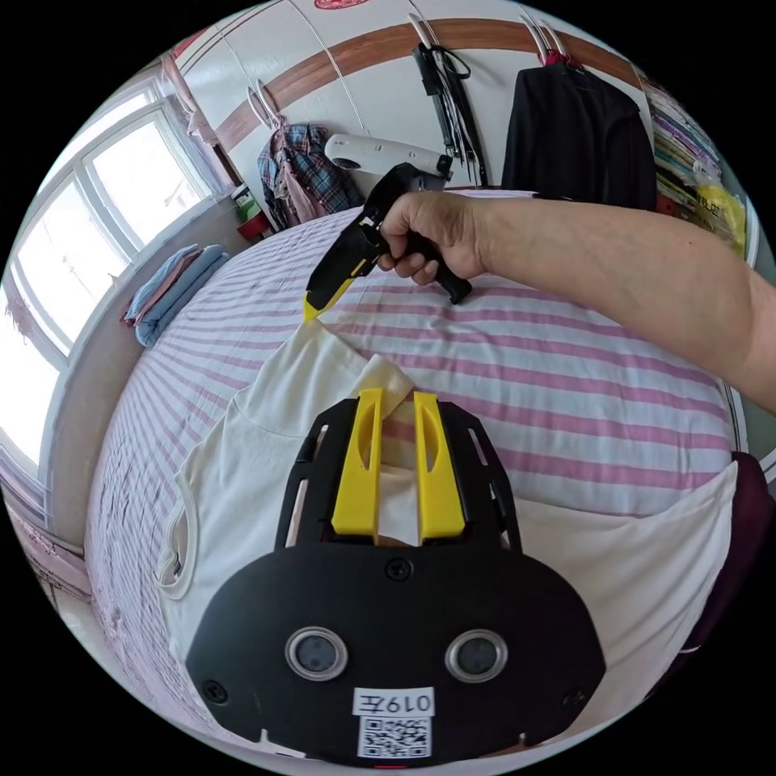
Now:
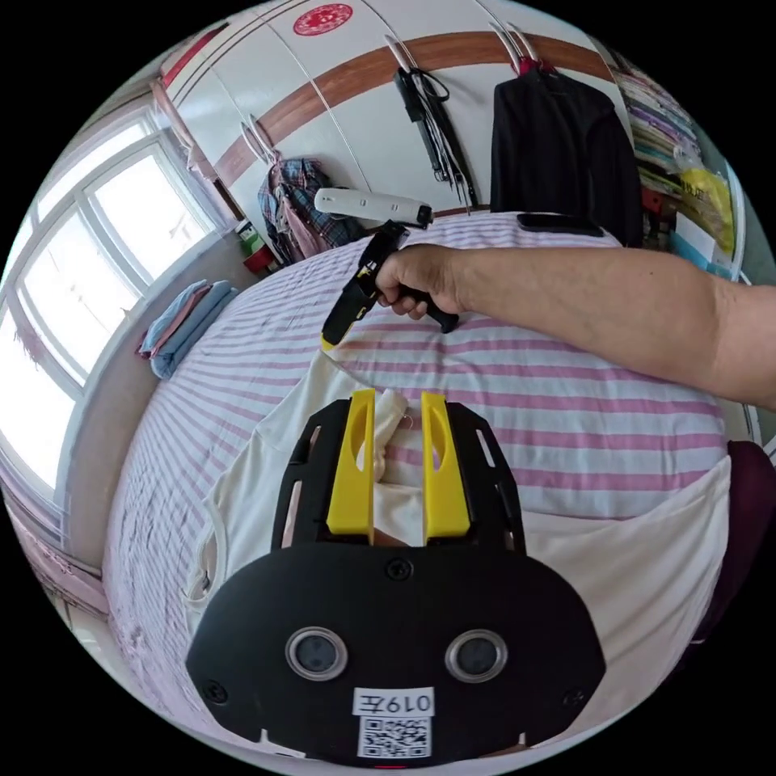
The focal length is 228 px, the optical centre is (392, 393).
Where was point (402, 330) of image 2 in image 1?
[406, 292]
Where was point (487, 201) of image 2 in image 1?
[497, 182]
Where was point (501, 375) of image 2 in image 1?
[518, 348]
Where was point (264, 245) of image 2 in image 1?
[260, 211]
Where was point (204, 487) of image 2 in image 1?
[177, 460]
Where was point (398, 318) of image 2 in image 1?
[401, 281]
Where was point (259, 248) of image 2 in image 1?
[255, 215]
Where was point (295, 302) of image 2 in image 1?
[288, 265]
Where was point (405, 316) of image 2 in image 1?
[410, 280]
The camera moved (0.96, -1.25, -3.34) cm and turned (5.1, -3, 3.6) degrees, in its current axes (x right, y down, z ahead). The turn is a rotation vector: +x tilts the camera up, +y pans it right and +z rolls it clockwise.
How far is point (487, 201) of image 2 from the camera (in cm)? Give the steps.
Same point in image 1: (497, 182)
Lens distortion: too large to triangulate
Depth by eye ≈ 77.2 cm
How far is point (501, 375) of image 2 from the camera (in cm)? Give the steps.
Same point in image 1: (518, 348)
Lens distortion: too large to triangulate
Depth by eye ≈ 21.1 cm
